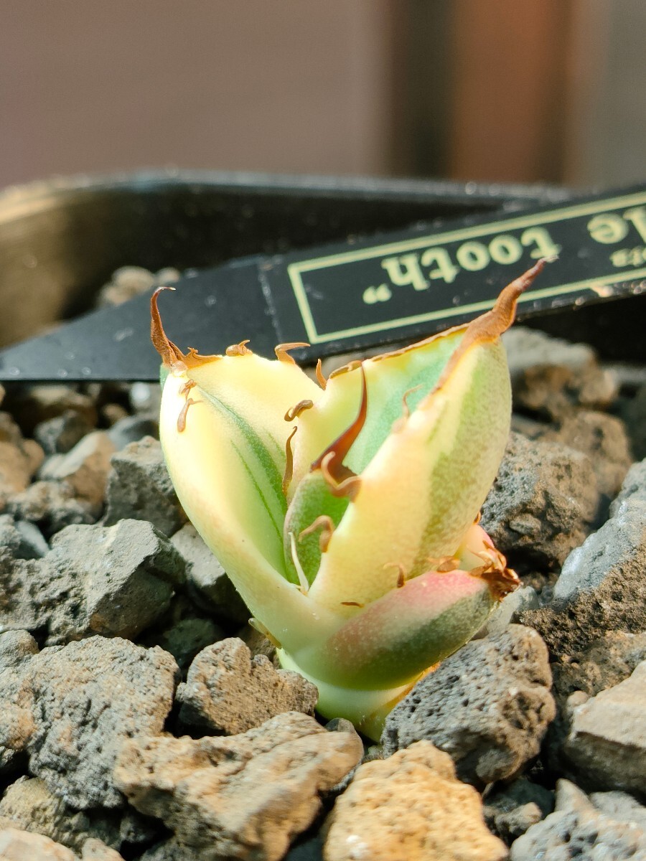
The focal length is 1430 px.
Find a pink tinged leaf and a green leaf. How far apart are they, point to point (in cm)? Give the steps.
Pink tinged leaf: at (405, 630), depth ≈ 8.7 cm
Green leaf: at (240, 479), depth ≈ 9.3 cm
Difference across the image ≈ 1.4 cm
Depth difference = 9.3 − 8.7 = 0.6 cm
Distance = √(difference across the image² + depth difference²) = √(1.4² + 0.6²) = 1.5 cm
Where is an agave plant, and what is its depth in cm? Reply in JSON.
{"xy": [348, 499], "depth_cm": 8.9}
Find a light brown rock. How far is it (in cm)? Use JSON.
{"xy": [240, 689], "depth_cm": 9.2}
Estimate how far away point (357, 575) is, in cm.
8.6
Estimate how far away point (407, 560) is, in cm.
8.7
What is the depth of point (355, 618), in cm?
8.7
